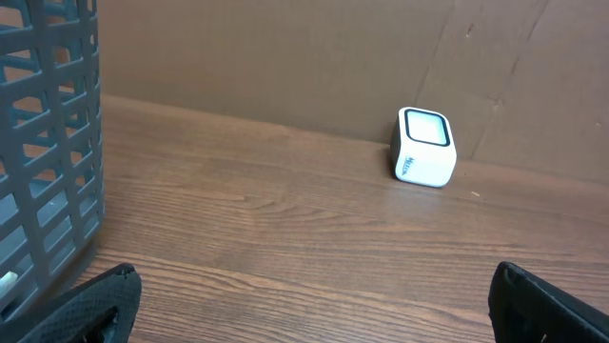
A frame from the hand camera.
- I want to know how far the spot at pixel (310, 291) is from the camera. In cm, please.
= 29.4
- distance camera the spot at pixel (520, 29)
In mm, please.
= 511
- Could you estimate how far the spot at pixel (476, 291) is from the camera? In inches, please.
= 12.8
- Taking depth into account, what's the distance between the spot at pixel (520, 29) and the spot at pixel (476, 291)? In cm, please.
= 44.7
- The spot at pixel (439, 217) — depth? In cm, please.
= 43.2
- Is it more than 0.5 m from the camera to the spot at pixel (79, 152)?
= no
